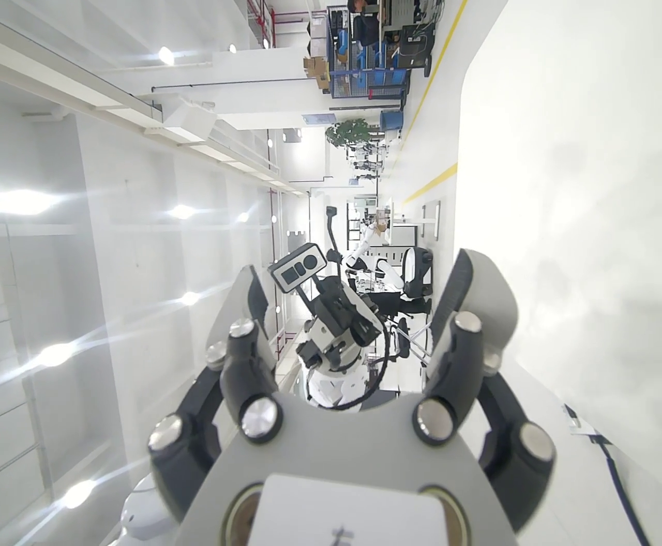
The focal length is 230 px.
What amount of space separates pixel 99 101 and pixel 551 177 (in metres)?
5.68

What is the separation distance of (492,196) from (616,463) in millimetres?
1104

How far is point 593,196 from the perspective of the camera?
0.24 meters

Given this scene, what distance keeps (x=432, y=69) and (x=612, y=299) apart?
3.69 metres

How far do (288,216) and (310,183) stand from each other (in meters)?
1.25

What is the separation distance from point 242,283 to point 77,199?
17.087 feet

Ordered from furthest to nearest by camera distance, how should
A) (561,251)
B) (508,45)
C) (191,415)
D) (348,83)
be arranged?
(348,83) > (508,45) > (561,251) > (191,415)

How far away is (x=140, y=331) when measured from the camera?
391.0 centimetres

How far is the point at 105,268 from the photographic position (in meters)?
3.58

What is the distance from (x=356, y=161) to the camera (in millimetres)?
6442

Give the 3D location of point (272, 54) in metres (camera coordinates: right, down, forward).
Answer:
(-1.456, -3.739, 4.289)

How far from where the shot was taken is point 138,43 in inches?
153.22

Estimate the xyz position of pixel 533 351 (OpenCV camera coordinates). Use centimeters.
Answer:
(24.9, 13.1, 31.3)

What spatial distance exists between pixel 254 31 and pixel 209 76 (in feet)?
9.03

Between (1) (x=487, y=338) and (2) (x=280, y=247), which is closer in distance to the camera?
(1) (x=487, y=338)

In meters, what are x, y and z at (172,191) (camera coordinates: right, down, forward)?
(-3.556, -1.270, 4.582)

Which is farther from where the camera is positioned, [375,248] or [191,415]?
[375,248]

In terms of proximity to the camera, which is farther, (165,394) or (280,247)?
(280,247)

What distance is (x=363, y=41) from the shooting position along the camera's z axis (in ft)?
11.80

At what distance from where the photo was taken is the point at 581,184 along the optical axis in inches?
9.80

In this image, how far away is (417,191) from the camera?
142.16 inches

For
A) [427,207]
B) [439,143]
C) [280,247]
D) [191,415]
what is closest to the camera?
[191,415]

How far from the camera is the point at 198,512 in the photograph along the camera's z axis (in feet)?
0.15
